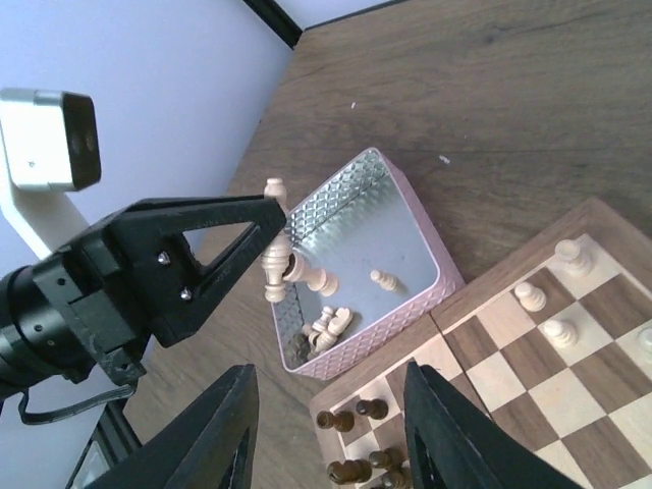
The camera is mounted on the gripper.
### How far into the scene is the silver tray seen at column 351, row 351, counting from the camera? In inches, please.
Roughly 13.7 in from the viewpoint.

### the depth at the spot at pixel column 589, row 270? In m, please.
Close to 0.255 m.

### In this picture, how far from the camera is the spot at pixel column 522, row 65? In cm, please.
The camera is 37.9 cm from the spot at pixel column 522, row 65.

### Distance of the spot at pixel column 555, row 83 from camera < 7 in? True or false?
False.

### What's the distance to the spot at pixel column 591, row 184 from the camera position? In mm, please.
Roughly 299 mm.

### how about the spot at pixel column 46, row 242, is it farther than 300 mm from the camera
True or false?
False.

